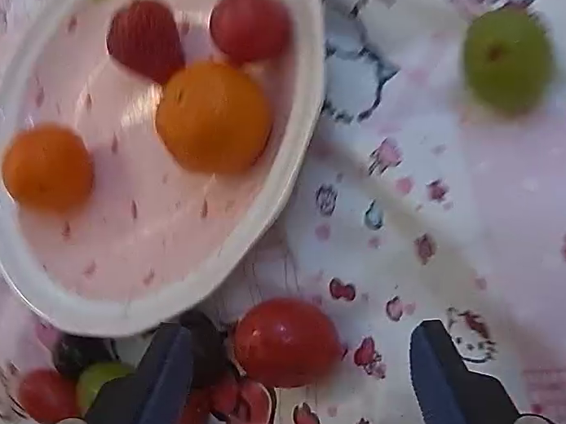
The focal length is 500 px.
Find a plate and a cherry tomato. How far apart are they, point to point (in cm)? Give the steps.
Plate: pixel (160, 235), depth ≈ 20.8 cm
Cherry tomato: pixel (287, 342), depth ≈ 14.9 cm
Gap across the image ≈ 6.3 cm
Depth gap = 20.8 - 14.9 = 5.9 cm
Distance = √(gap across the image² + depth gap²) = √(6.3² + 5.9²) = 8.6 cm
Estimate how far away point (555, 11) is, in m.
0.148
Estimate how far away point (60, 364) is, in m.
0.201
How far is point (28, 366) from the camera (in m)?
0.218
